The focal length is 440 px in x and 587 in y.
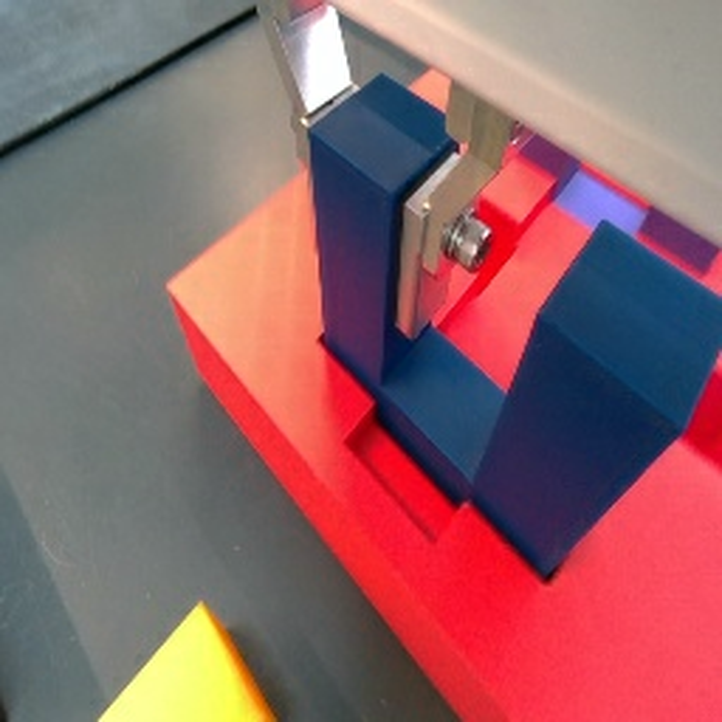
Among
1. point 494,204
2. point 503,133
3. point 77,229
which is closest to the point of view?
point 503,133

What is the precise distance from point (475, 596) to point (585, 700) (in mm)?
34

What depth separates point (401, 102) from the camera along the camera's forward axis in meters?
0.130

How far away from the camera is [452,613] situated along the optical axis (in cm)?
13.1

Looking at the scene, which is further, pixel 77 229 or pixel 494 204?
pixel 77 229

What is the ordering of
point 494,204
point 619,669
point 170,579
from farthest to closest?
point 494,204 > point 170,579 > point 619,669

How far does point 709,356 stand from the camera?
91 mm

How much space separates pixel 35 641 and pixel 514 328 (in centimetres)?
22.0

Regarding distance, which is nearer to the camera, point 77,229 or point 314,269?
point 314,269

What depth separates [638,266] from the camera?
102mm

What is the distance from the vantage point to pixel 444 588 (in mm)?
134

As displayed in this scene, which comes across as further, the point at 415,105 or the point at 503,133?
the point at 415,105

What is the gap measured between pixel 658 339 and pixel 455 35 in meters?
0.064

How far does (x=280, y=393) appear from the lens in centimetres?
16.4

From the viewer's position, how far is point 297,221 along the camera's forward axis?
0.674 feet

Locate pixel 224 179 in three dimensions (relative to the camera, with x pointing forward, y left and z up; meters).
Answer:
(0.301, 0.088, 0.094)

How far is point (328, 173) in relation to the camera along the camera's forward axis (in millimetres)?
128

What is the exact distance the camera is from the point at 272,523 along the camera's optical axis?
19.7 centimetres

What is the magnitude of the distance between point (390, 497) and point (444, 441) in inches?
0.97

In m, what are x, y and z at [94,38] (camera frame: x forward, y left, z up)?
(0.335, 0.199, 0.186)

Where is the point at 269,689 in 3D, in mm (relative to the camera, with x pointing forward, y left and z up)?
(169, 32, -96)

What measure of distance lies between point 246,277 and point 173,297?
0.104 feet

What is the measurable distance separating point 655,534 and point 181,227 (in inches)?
10.67
